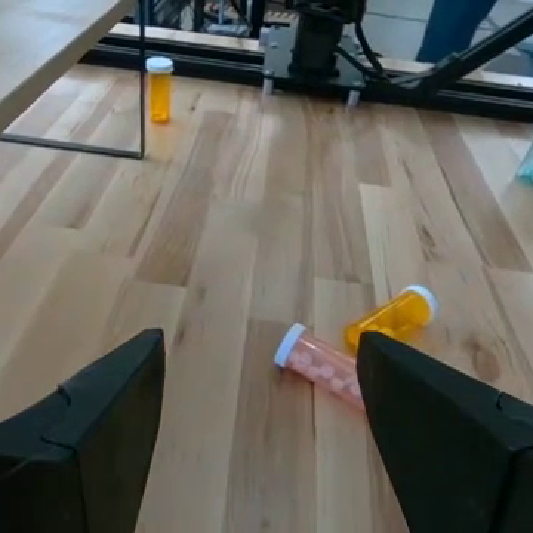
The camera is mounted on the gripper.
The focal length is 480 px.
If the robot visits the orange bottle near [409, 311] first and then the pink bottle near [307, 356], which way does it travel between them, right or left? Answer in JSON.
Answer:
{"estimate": "left"}
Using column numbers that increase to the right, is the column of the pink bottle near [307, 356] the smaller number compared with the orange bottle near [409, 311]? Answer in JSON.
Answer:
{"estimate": "yes"}
